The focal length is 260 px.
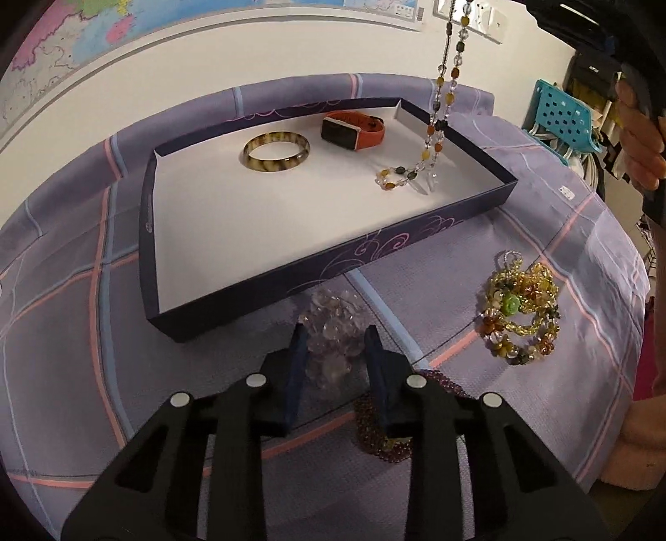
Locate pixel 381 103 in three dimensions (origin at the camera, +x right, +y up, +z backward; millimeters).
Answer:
(58, 206, -266)

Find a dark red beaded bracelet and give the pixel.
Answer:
(371, 420)

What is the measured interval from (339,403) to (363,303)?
5.6 centimetres

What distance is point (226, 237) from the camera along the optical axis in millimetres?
157

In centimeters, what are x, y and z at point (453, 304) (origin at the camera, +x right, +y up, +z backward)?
(7.3, -2.2, -14.4)

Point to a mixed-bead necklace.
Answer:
[410, 175]

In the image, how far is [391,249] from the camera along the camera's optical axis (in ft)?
0.514

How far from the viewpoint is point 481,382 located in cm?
11.6

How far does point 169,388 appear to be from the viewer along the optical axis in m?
0.102

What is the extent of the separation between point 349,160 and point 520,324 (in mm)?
194

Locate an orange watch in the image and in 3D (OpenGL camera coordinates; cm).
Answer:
[352, 131], at (1.7, 12.8, -21.4)

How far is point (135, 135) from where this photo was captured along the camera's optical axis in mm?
198

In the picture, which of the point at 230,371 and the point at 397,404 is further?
the point at 230,371

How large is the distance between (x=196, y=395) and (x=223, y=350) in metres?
0.029

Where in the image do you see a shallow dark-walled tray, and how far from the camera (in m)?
(375, 250), 0.147 m

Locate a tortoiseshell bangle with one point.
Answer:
[277,152]

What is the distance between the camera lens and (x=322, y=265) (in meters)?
0.130

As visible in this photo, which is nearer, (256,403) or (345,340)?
(256,403)

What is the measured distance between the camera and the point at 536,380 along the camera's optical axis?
114mm

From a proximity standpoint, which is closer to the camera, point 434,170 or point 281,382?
point 281,382

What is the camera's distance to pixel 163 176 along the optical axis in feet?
0.625

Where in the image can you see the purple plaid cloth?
(63, 316)

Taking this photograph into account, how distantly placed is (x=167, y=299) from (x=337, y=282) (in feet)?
0.339
